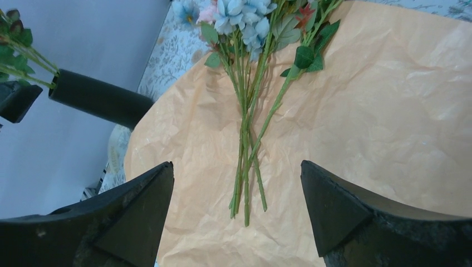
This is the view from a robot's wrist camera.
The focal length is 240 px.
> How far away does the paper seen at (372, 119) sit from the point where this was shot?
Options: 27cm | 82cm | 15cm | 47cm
27cm
